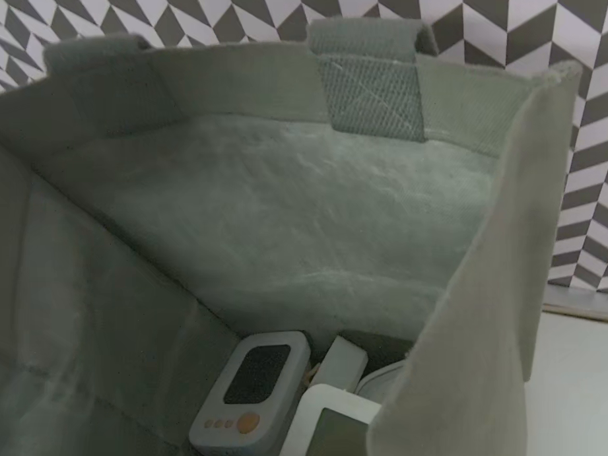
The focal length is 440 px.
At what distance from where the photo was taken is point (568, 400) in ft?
1.134

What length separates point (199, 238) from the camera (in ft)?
0.881

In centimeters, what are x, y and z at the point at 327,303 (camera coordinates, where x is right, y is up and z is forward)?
(1.8, -4.9, 29.9)

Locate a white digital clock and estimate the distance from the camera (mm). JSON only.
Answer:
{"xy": [252, 392], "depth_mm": 313}

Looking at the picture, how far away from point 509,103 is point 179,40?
0.272 m

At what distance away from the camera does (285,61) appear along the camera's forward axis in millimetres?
163

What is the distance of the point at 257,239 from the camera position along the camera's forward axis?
0.259 meters

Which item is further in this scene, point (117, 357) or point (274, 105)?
point (117, 357)

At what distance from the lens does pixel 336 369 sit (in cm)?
31.7

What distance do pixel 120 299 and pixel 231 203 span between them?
0.093 metres

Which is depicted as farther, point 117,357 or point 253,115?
point 117,357

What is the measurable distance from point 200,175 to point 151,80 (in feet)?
0.161

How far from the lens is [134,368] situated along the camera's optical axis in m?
0.280

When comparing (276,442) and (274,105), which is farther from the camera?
(276,442)

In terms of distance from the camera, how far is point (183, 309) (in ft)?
1.042

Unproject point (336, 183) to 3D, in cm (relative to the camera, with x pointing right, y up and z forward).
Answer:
(1.7, 1.8, 20.6)

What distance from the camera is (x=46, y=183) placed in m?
0.234

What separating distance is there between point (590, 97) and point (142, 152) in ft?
0.807
